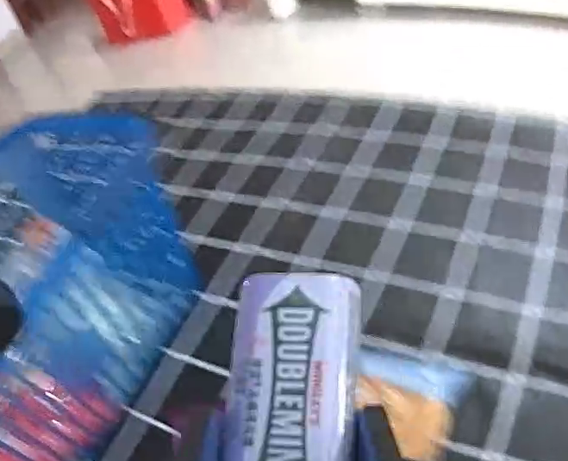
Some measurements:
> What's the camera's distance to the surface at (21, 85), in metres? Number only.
2.107
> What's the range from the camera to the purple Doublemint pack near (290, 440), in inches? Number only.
4.0
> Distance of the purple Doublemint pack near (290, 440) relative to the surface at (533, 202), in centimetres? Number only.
29.5
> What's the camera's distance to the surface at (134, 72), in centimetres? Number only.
175.5
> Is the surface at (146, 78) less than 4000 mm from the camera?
yes
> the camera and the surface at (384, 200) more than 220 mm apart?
yes
